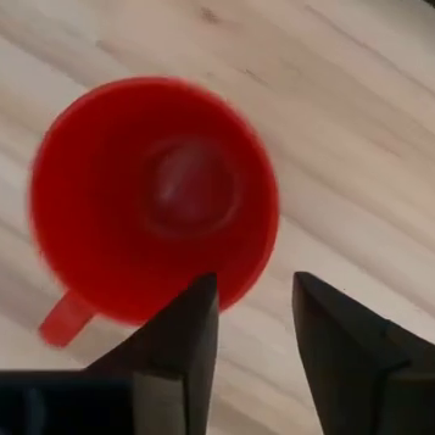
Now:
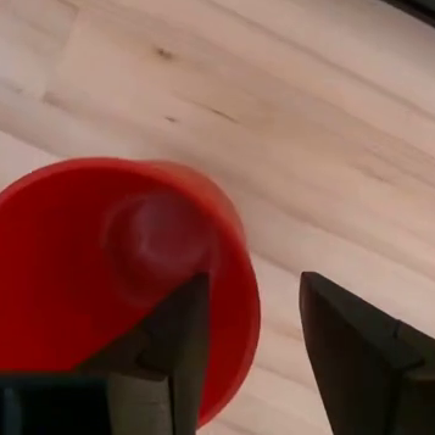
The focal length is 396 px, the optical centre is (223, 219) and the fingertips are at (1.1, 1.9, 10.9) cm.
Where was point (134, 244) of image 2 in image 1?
[166, 183]
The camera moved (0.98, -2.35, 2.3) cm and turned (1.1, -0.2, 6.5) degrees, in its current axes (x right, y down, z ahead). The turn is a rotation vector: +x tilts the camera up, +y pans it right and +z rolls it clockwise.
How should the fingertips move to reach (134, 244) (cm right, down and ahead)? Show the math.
In image 1: (166, 183)
Lens distortion: small
Without the rotation = (166, 183) rotated by (-1.1, 0.2, -6.5) degrees = (164, 197)
Shift in y = 197 − 244 = -47 px
Pixels from centre = 197 − 219 = -22 px
Depth = (focal length × move down − pixels from centre × move ahead) ÷ shift = (396 × (-2.35) − (-22) × 2.3) ÷ (-47) = (-930.6 − (-50.6)) ÷ (-47) = -880 ÷ (-47) = 18.7 cm
Right of the camera = (x − centre x) × depth ÷ focal length = (134 − 223) × 18.7 ÷ 396 = -4.2 cm
Down from the camera = (y − centre y) × depth ÷ focal length = (244 − 219) × 18.7 ÷ 396 = 1.2 cm
Offset = (right, down, depth) − fingertips = (-4.2, 1.2, 18.7) − (1.1, 1.9, 10.9) = (-5.3, -0.7, 7.8) cm
Between the fingers? no
